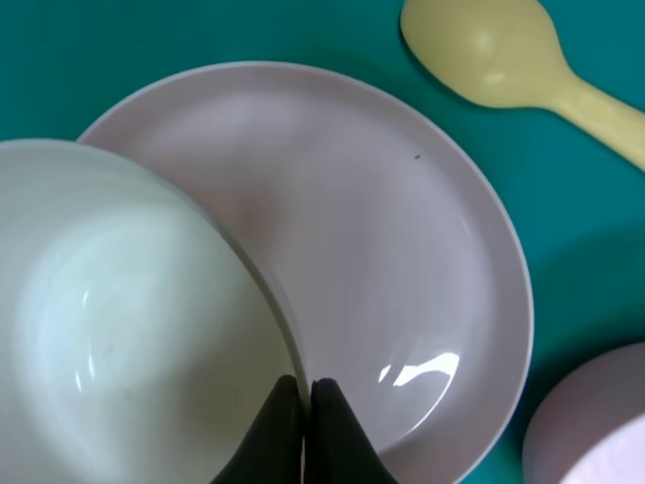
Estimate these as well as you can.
Prompt: I'd like the distance from the camera to the bowl at (65, 323).
Response: 0.128 m

Prompt: How do I reposition the tool tip sideways and up or down so it's aimed at the plate at (401, 244)?
Response: 0.036 m right; 0.000 m up

Prompt: The spoon at (550, 79) — how much sideways and how much up or down to line up?
Response: 0.077 m right; 0.058 m up

Prompt: Q: fingertip offset to the teal tray at (145, 53) in gripper frame?
Response: 0.059 m left; 0.065 m up; 0.105 m forward

Prompt: How much further along its pointing direction must the tool tip go to reach the level of the plate at (401, 244)?
Response: 0.076 m

Prompt: How much reach is still needed along the approach axis to get level with the spoon at (550, 79)?
Response: 0.075 m

Prompt: How far sideways must you move the gripper to be aligned with the bowl at (65, 323)?
Response: 0.071 m left

